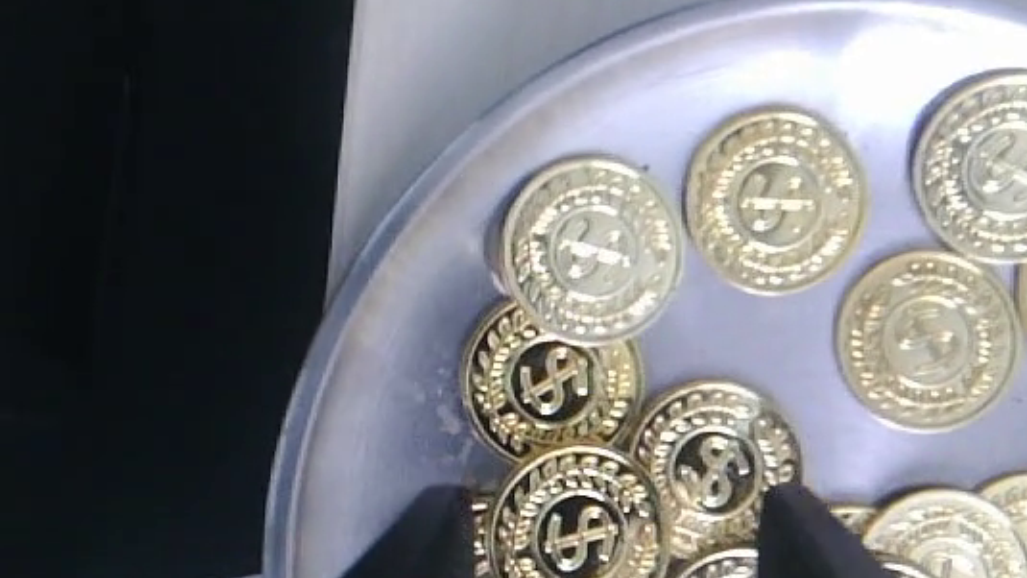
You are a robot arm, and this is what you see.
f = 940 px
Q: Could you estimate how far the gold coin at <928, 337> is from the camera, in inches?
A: 7.1 in
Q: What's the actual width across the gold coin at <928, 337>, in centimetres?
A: 3.4 cm
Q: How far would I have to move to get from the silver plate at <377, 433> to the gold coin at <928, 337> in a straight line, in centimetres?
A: 10.4 cm
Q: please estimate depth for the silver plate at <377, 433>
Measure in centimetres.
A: 17.3 cm
